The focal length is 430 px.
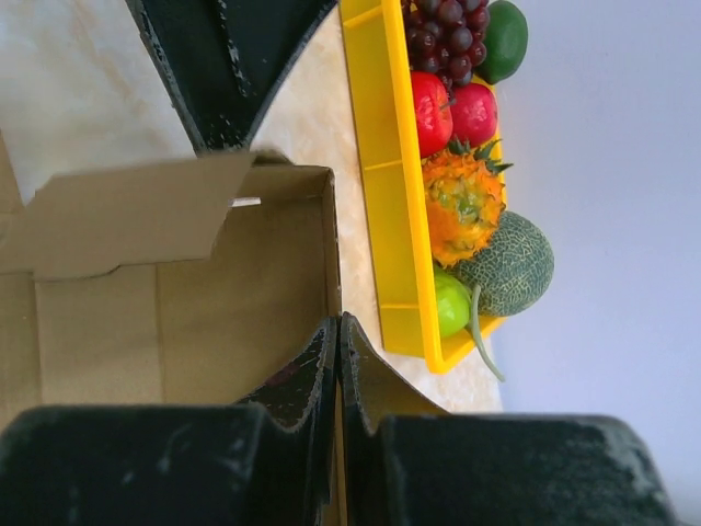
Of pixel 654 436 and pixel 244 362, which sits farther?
pixel 654 436

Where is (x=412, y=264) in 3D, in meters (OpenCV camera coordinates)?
(0.052, -0.002, 0.364)

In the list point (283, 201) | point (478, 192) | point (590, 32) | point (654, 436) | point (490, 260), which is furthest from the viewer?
point (654, 436)

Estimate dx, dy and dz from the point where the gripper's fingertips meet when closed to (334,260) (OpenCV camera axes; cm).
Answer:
(-0.2, -2.3, 0.9)

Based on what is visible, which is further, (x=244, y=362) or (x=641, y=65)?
(x=641, y=65)

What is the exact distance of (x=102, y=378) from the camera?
0.173 m

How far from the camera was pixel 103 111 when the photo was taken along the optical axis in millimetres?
211

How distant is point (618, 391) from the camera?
585 millimetres

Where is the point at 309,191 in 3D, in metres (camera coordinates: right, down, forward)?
(-0.016, -0.030, 0.173)

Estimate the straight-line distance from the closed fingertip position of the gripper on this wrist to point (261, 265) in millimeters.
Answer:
50

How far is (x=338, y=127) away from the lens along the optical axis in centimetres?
36.8

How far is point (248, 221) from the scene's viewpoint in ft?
0.580

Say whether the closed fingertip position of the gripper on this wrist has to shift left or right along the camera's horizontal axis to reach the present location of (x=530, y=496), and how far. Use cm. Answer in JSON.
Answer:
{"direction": "right", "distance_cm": 1.6}

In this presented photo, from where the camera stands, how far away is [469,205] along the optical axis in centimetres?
35.8

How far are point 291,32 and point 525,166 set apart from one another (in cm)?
47.5

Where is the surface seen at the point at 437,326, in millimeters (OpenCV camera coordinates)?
(73, 50, 360)

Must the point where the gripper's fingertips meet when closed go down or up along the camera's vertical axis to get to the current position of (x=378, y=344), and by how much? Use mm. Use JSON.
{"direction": "down", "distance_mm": 53}

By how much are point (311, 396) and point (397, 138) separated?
305 millimetres

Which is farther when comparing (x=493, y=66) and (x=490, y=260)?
(x=493, y=66)

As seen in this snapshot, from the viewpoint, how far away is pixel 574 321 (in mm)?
584

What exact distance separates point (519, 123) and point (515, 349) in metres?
0.328

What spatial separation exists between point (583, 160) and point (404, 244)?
294 mm

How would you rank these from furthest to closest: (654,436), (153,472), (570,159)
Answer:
1. (654,436)
2. (570,159)
3. (153,472)

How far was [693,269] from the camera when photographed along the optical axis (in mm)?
486

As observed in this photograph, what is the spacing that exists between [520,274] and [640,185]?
19.7 cm

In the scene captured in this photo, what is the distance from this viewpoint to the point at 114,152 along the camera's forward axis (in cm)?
21.5

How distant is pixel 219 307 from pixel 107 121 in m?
0.116
